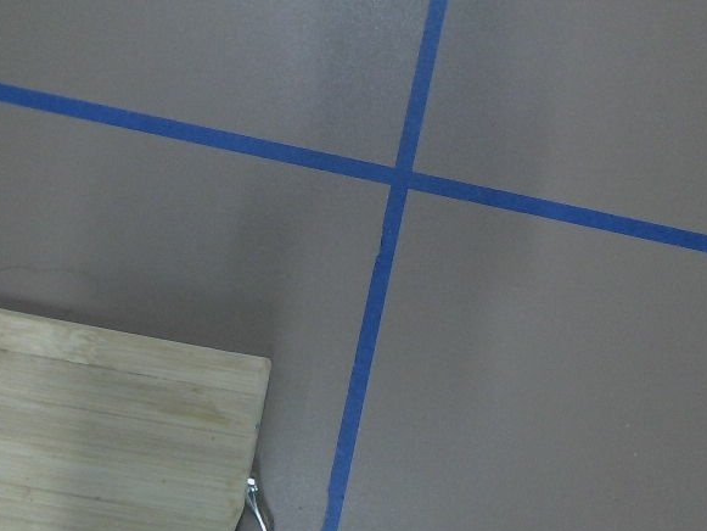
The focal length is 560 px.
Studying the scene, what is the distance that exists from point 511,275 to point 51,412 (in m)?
0.266

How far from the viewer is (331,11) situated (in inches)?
13.10

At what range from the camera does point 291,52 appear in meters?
0.330

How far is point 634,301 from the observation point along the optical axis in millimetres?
339

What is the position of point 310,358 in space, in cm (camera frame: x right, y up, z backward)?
(-2.5, -5.4, -32.4)

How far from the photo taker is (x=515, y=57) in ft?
1.114

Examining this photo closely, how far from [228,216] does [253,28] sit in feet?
0.365

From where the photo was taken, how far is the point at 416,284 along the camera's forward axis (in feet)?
1.082

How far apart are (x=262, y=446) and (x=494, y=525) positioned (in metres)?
0.143

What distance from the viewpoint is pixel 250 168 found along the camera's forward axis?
12.80 inches

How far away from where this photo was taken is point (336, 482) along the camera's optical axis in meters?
0.322

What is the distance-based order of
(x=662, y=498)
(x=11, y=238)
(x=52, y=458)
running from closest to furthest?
(x=52, y=458), (x=11, y=238), (x=662, y=498)

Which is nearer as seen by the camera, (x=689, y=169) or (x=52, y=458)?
(x=52, y=458)

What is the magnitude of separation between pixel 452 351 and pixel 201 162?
0.599ft

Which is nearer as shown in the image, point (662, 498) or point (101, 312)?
point (101, 312)

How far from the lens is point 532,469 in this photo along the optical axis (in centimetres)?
33.1

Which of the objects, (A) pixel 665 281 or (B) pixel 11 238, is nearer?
(B) pixel 11 238

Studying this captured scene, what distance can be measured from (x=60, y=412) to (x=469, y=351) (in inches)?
8.97

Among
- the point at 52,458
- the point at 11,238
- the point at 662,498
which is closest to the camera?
the point at 52,458

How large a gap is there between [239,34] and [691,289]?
31.0 cm

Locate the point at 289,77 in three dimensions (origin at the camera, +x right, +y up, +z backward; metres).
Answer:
(-0.038, 0.110, -0.329)

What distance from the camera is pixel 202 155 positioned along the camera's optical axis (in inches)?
12.73

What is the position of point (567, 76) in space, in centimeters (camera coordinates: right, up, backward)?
(12.9, 11.4, -34.1)
